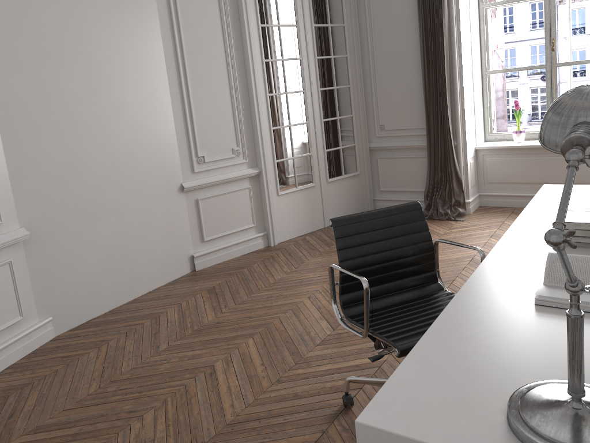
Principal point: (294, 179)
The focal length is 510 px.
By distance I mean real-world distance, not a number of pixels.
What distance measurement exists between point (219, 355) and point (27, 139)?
6.28ft

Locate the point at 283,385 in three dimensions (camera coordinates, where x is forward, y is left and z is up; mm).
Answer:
(2670, 59, -1076)

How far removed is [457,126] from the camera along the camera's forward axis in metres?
5.40

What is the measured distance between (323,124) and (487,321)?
4118 millimetres

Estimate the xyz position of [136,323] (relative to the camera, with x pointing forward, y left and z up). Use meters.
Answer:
(3.64, 1.13, -1.03)

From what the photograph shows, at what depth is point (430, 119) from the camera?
5.49 metres

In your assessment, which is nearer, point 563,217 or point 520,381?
point 563,217

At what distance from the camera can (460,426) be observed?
1102 millimetres

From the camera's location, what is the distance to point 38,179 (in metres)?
3.48

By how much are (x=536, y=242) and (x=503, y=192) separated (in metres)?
3.70

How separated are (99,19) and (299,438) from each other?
3219 millimetres

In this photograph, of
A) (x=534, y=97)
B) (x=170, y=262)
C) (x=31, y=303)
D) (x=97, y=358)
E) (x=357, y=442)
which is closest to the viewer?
(x=357, y=442)

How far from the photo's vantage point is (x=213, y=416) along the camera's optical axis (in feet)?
8.12

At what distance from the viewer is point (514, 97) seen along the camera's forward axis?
27.2 feet

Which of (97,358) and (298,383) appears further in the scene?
(97,358)

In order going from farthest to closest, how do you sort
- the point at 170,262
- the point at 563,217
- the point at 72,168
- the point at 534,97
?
the point at 534,97
the point at 170,262
the point at 72,168
the point at 563,217

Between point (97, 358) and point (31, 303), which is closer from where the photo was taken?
point (97, 358)

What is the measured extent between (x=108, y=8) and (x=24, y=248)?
6.17 ft

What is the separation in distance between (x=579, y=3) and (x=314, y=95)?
4.91 m

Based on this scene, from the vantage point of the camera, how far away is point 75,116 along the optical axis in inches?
146

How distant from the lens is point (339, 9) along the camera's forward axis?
5.60 metres

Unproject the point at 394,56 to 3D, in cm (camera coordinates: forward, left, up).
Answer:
(569, -112, 138)

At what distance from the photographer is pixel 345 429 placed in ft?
7.46
